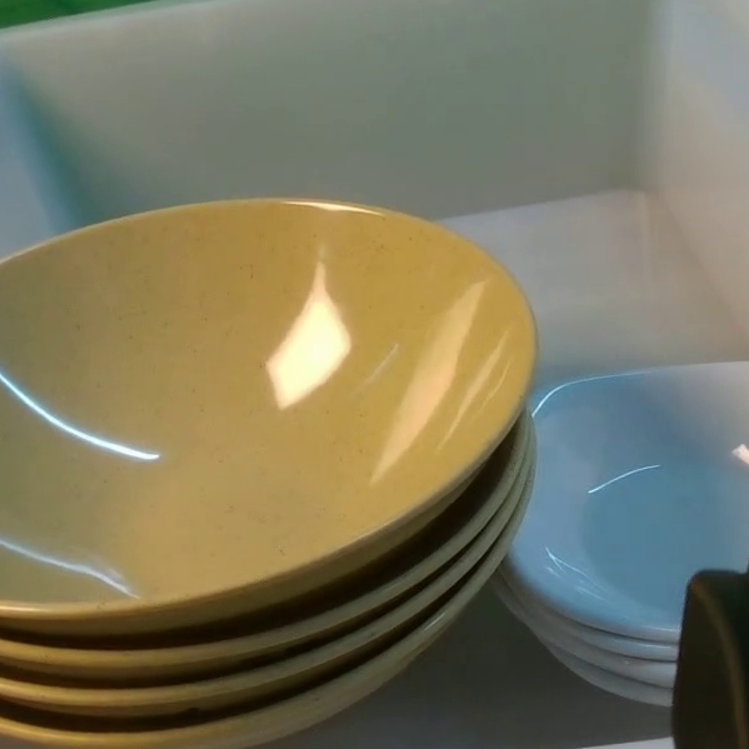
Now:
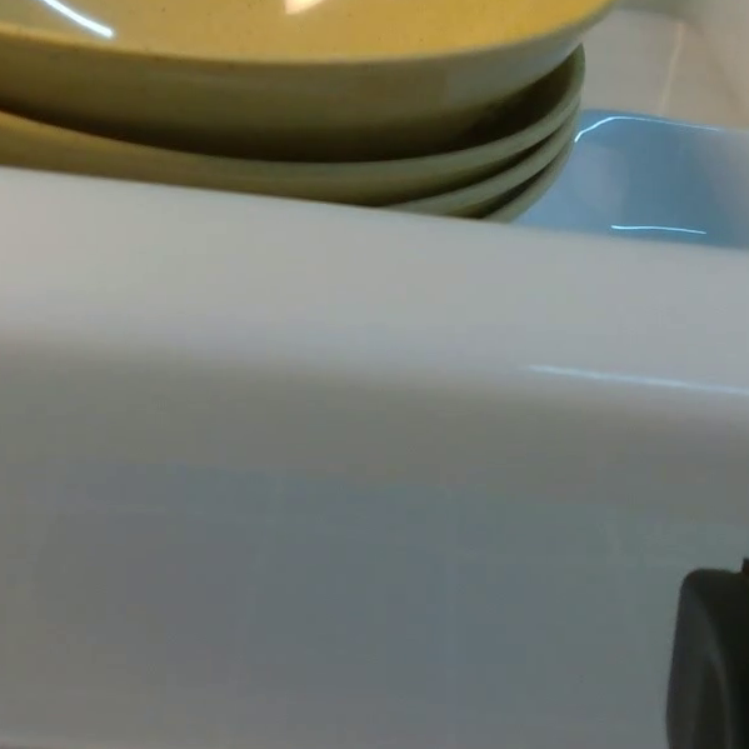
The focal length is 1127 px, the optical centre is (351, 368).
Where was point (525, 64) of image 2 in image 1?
[461, 498]
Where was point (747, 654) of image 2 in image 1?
on the gripper
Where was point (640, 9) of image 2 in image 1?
[601, 190]
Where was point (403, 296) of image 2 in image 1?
out of view
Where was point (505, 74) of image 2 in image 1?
[448, 513]
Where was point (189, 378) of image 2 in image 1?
out of view
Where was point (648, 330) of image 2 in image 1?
out of view
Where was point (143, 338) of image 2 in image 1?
out of view
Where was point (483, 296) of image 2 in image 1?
out of view
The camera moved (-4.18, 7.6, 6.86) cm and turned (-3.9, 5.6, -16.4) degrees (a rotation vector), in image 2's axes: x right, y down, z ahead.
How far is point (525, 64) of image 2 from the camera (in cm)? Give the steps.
In image 1: (461, 498)
Lens distortion: small
Without the rotation = (461, 498) rotated by (3.9, -5.6, 16.4) degrees = (322, 431)
Shift in y = 431 - 64 = 367 px
Pixels from centre = 431 - 368 = 63 px
Depth = (focal length * move down - pixels from centre * move ahead) / shift = (1127 * 7.6 - 63 * 6.86) / 367 = (8565.2 - 432.18) / 367 = 8133.02 / 367 = 22.2 cm
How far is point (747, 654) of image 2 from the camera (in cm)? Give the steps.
In image 1: it moves with the camera, so can't triangulate
Depth by eye ~ 9.9 cm
